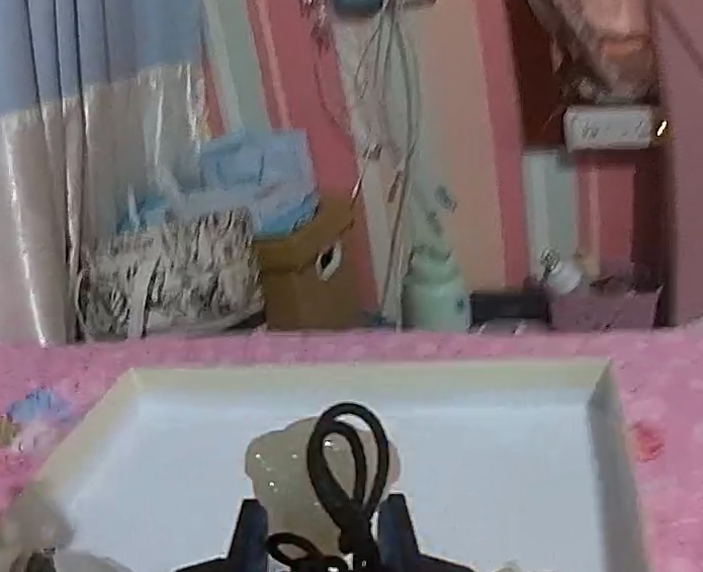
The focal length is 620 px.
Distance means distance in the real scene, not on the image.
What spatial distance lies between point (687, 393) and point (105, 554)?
360mm

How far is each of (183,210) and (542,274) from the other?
2.052ft

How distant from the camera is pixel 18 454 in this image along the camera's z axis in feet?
1.318

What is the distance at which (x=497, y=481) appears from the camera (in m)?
0.318

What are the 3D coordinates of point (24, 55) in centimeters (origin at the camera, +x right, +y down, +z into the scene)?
(-36.2, -27.1, 60.1)

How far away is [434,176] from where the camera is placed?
42.03 inches

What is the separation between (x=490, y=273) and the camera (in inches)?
43.88

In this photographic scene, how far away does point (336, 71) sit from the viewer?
41.42 inches

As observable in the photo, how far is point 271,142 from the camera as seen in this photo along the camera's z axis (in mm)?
1088

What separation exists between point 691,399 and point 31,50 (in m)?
0.724

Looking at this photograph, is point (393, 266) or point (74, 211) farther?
point (393, 266)

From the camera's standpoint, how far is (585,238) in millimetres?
1050

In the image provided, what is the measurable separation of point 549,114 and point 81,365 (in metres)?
0.822

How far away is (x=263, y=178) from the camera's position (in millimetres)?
1068

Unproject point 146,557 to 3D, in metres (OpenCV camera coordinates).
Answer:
(-0.110, 0.144, 0.298)

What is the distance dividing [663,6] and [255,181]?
73.6 centimetres

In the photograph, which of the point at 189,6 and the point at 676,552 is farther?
the point at 189,6

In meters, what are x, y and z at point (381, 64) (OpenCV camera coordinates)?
(0.054, -0.381, 1.024)

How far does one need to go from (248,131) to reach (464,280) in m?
0.485

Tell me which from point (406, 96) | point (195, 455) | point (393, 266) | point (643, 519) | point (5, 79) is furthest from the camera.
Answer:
point (393, 266)

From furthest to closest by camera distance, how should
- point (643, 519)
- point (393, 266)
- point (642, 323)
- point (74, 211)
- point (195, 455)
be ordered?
point (393, 266) > point (642, 323) > point (74, 211) > point (195, 455) > point (643, 519)

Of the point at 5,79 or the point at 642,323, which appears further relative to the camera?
the point at 642,323

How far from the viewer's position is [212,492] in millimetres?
343
